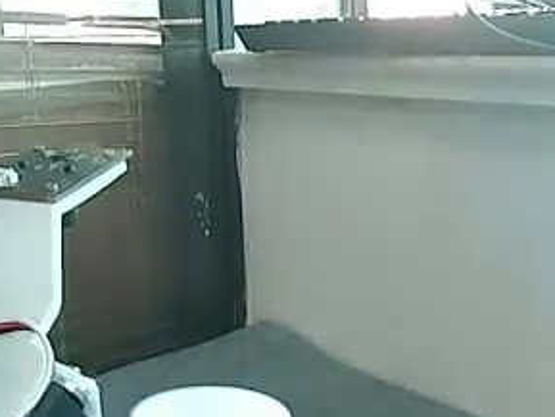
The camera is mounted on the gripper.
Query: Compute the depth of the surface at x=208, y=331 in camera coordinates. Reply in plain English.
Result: The scene depth at the surface at x=208, y=331 is 88 cm.
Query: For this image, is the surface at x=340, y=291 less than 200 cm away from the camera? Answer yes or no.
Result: yes
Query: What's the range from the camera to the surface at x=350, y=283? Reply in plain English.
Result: The distance from the camera to the surface at x=350, y=283 is 77 cm.
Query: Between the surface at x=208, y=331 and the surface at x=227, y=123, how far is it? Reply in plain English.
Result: Measured point to point, the surface at x=227, y=123 and the surface at x=208, y=331 are 21 cm apart.
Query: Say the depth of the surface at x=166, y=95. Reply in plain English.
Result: The distance between the lens and the surface at x=166, y=95 is 81 cm.
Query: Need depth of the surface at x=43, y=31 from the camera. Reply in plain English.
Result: Relative to the camera, the surface at x=43, y=31 sits at a depth of 73 cm.
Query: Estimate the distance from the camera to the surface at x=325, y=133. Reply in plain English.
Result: From the lens, the surface at x=325, y=133 is about 75 cm away.
